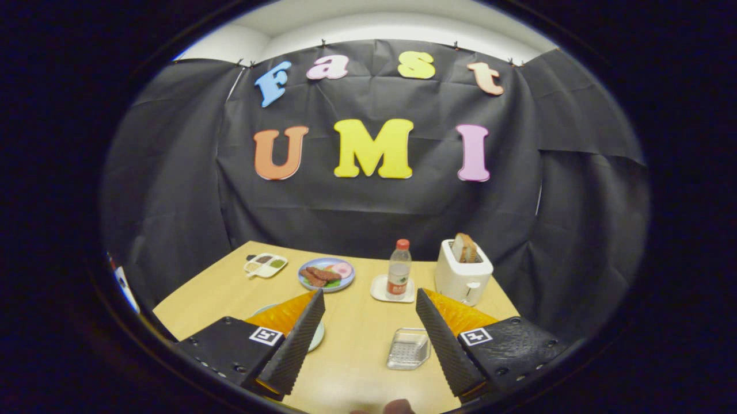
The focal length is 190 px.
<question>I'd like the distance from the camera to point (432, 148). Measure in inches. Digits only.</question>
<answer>29.0</answer>
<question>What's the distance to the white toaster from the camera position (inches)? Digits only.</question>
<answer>15.7</answer>
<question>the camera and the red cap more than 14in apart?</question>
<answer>Yep.</answer>
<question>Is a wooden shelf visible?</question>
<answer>Nope.</answer>
